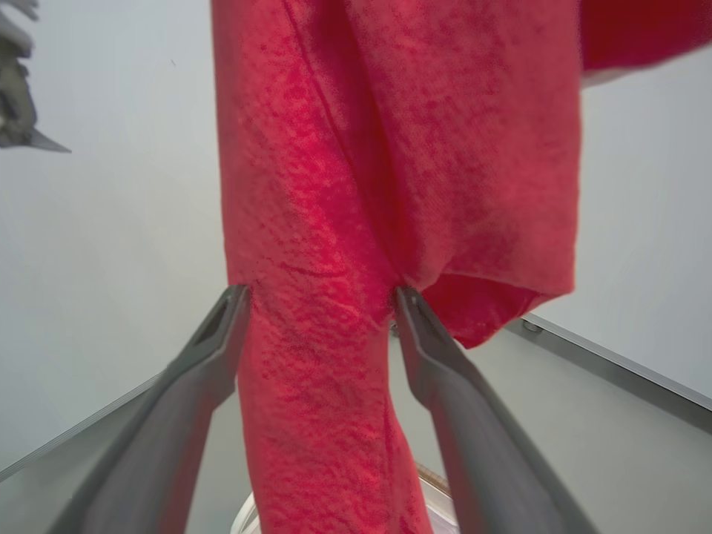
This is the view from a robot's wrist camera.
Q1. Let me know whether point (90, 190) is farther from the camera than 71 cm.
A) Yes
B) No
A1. B)

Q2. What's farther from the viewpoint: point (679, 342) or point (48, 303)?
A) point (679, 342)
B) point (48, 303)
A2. A)

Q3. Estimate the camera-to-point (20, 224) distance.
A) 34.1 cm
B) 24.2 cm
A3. A)

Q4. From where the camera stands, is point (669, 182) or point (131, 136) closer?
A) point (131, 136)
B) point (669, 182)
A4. A)

